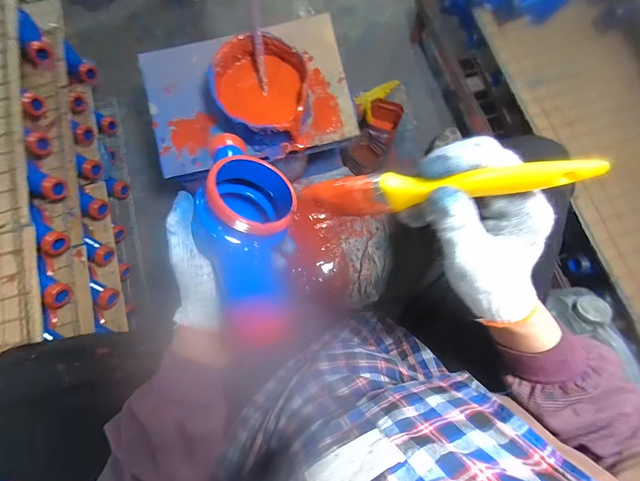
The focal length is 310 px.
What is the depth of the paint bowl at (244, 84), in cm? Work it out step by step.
Edges: (260, 32), (260, 146)
Physical size parallel to the image plane ≈ 20.5 cm
Size in pixels = 146 − 32 = 114 px
Depth = focal length × physical size / size in pixels = 310 × 20.5 / 114 = 55.7 cm
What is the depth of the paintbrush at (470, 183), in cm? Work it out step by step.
Edges: (298, 197), (609, 171)
Physical size parallel to the image plane ≈ 20.9 cm
Size in pixels = √((609 − 298)² + (197 − 171)²) = 312 px
Depth = focal length × physical size / size in pixels = 310 × 20.9 / 312 = 20.8 cm
